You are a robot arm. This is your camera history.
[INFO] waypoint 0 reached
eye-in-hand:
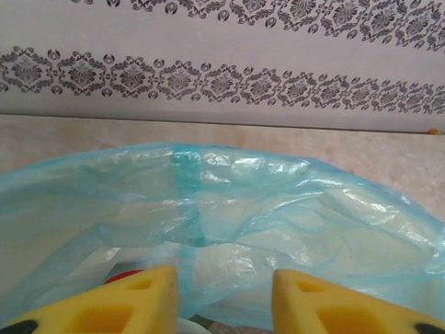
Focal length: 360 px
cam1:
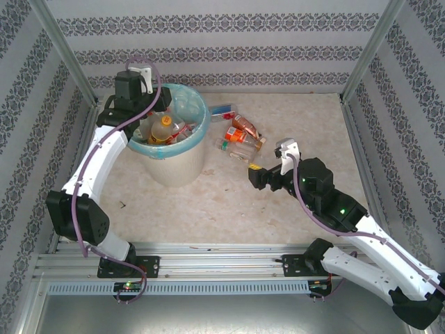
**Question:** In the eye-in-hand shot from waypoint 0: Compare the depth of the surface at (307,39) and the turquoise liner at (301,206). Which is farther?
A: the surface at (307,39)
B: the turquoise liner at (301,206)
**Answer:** A

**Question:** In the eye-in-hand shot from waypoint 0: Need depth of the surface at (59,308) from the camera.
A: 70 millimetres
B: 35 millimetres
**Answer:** A

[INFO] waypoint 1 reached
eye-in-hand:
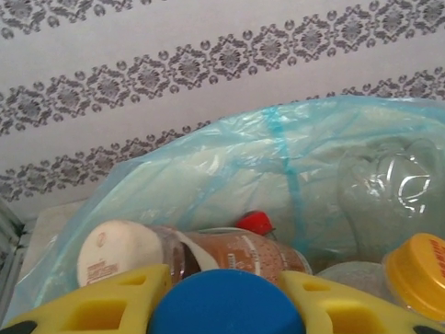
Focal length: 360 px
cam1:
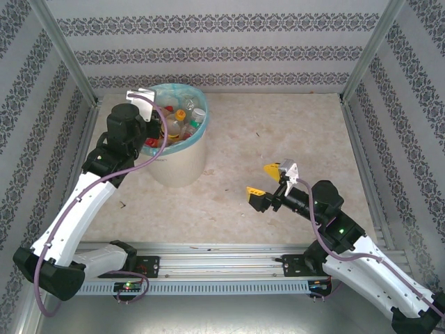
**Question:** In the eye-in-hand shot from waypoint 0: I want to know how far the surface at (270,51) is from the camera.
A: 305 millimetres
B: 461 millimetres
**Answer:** B

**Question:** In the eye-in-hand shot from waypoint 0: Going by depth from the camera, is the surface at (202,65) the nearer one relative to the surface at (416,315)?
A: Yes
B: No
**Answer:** B

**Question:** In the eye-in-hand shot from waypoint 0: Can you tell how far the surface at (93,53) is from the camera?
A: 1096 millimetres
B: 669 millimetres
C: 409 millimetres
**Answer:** C

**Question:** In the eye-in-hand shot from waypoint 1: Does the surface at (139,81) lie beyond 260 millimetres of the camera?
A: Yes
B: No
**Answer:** A

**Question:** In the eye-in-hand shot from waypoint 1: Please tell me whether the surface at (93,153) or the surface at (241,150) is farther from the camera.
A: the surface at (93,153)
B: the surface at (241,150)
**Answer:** A

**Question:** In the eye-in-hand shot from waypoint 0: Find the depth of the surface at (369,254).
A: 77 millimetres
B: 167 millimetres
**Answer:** B

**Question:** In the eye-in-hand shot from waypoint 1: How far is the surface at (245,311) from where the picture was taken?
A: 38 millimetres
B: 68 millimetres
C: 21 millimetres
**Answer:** B

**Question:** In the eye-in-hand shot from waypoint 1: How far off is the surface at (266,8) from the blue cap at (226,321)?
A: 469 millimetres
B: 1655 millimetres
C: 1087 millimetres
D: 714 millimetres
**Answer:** A

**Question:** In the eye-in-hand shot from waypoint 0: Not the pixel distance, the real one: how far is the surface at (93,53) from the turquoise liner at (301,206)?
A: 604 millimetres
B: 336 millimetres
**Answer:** B

